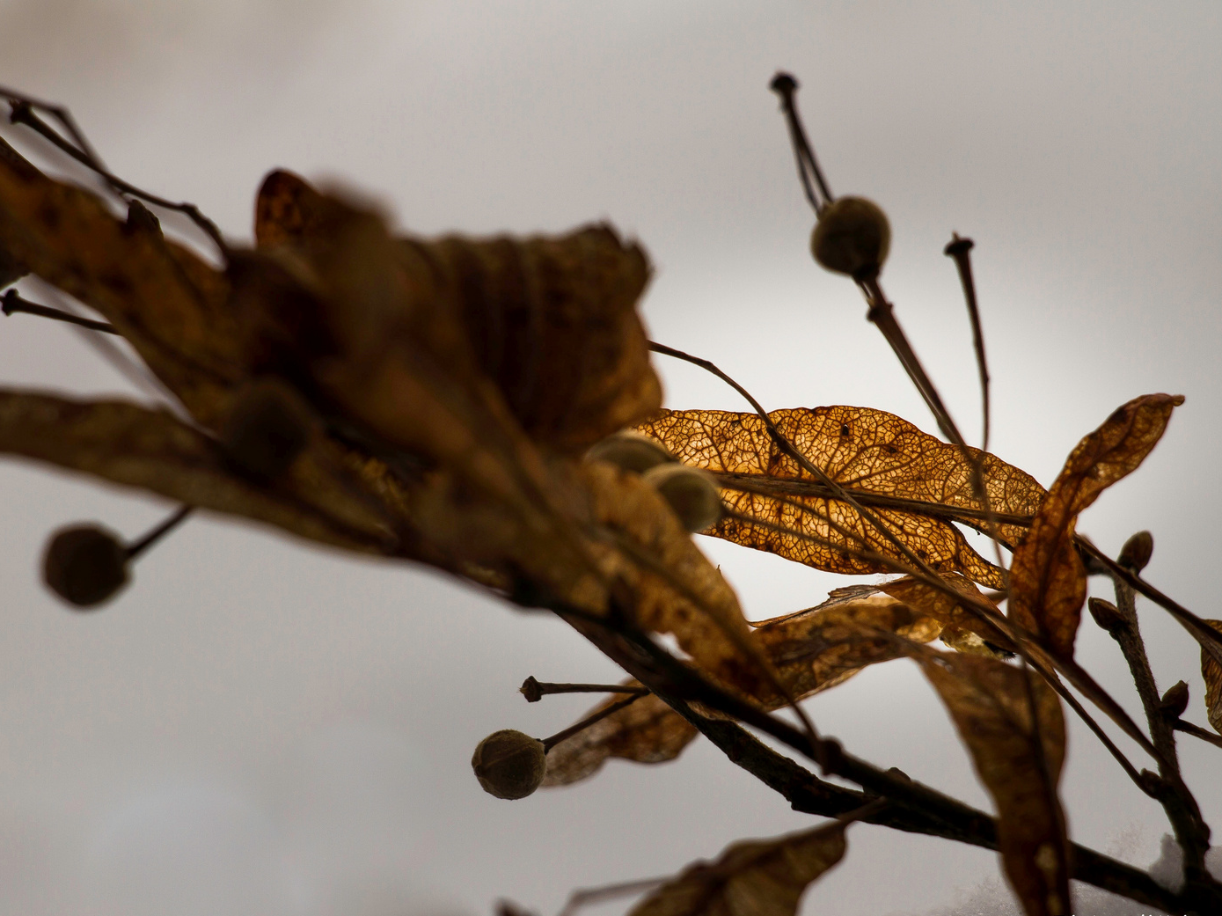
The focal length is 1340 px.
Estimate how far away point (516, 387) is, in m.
0.101
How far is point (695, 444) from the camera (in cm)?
16.0
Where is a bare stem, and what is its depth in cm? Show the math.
Location: (978, 340)
Edge pixels: (955, 234), (984, 450)
Size in pixels = sqrt((984 - 955)^2 + (450 - 234)^2) = 218 px
Actual size: about 2.0 cm
Distance = focal length * actual size / size in pixels = 1340 * 2.0 / 218 = 12.3 cm
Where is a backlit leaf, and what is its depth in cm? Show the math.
Location: (863, 469)
Edge pixels: (638, 426), (1028, 520)
Size in pixels = sqrt((1028 - 638)^2 + (520 - 426)^2) = 401 px
Actual size: about 4.7 cm
Distance = focal length * actual size / size in pixels = 1340 * 4.7 / 401 = 15.7 cm
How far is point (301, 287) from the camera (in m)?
0.095
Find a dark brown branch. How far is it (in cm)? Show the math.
Location: (910, 821)
Edge pixels: (662, 697), (1192, 906)
Size in pixels = sqrt((1192 - 662)^2 + (906 - 697)^2) = 570 px
Actual size: about 5.6 cm
Distance = focal length * actual size / size in pixels = 1340 * 5.6 / 570 = 13.2 cm
